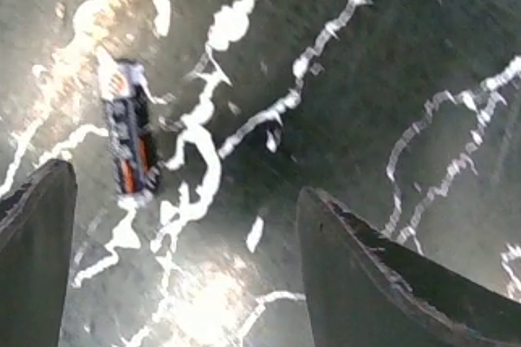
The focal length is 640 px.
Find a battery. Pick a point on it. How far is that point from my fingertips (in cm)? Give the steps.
Where the fingertips would meet: pixel (181, 206), depth ≈ 14.9 cm
Battery: pixel (123, 83), depth ≈ 18.0 cm
Ahead = object depth - fingertip depth = 18.0 - 14.9 = 3.1 cm
Right of the fingertips ≈ -1.7 cm
Down from the fingertips ≈ -3.1 cm
Total distance = sqrt(ahead^2 + right^2 + down^2) = sqrt(3.1^2 + (-1.7)^2 + (-3.1)^2) = 4.7 cm
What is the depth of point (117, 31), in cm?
18.5
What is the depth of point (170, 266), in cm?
19.3
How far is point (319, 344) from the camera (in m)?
0.12
